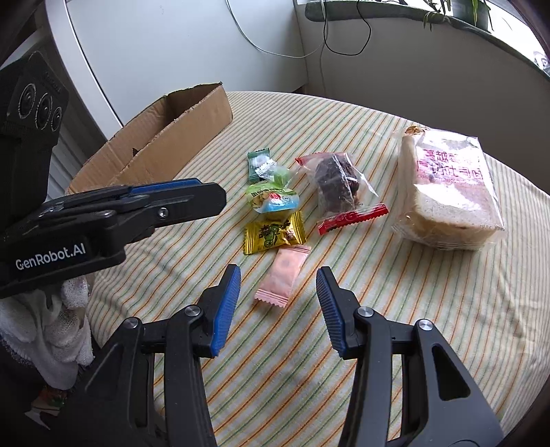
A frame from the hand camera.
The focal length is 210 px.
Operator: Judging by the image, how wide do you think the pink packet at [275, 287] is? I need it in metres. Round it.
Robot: Something like 0.02 metres.
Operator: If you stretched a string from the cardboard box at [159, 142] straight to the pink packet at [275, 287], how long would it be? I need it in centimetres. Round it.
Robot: About 19 centimetres apart.
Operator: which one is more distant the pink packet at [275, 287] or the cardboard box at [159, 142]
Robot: The cardboard box, it's more distant.
